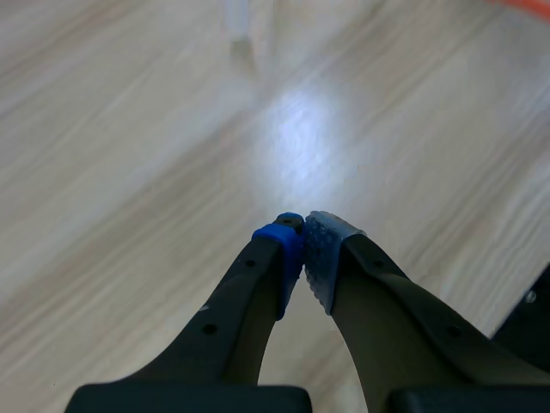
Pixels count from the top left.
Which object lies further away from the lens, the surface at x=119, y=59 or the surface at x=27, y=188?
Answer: The surface at x=119, y=59.
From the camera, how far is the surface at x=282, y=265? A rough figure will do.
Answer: 10 cm.
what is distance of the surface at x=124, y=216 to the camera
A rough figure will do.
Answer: 22 cm.
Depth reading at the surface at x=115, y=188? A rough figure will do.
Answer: 23 cm.
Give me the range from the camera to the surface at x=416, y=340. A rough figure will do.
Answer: 7 cm.
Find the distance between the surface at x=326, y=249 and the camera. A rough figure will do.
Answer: 10 cm.
